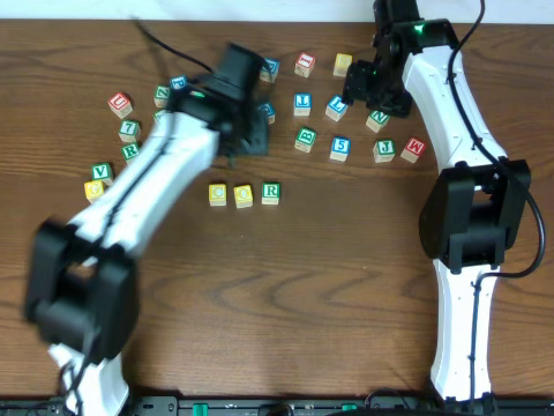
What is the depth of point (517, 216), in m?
0.580
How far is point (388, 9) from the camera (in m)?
0.748
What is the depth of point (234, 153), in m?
0.757
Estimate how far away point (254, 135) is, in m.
0.750
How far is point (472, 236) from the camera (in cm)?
59.4
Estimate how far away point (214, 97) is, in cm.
58.3
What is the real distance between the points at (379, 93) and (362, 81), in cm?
4.3
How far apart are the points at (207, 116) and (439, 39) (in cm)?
31.8
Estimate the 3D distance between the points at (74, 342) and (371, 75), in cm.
59.2
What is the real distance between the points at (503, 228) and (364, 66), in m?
0.374
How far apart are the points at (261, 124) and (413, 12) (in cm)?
26.1
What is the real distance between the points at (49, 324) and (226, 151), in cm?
36.6
